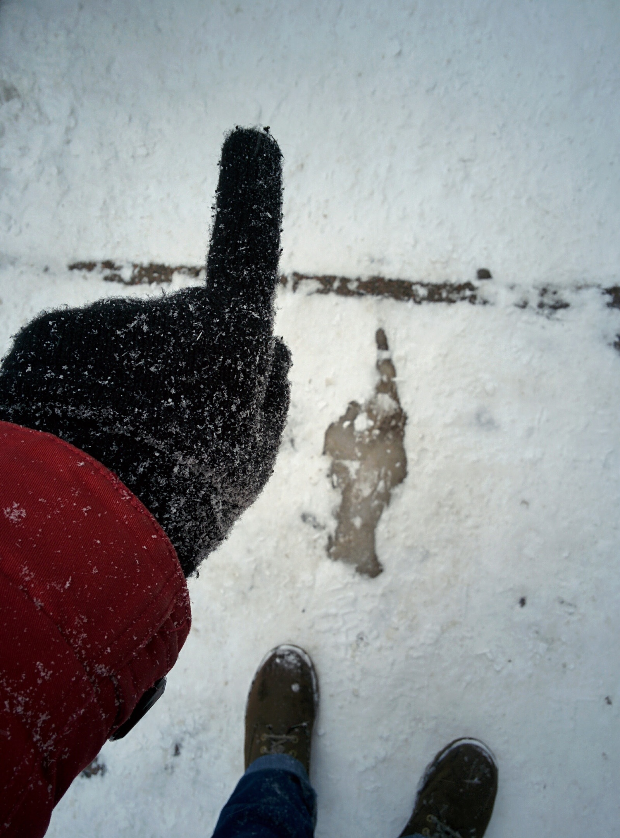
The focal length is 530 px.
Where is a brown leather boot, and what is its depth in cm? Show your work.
Position in the image: (282, 705)
Edge pixels: (274, 752), (291, 647)
Apparent size = √((291 − 274)² + (752 − 647)²) = 106 px
Physical size ≈ 16.0 cm
Distance = focal length × physical size / apparent size = 530 × 16.0 / 106 = 80.0 cm
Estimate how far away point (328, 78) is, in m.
0.829
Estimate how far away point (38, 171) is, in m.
0.887
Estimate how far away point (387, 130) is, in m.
0.819
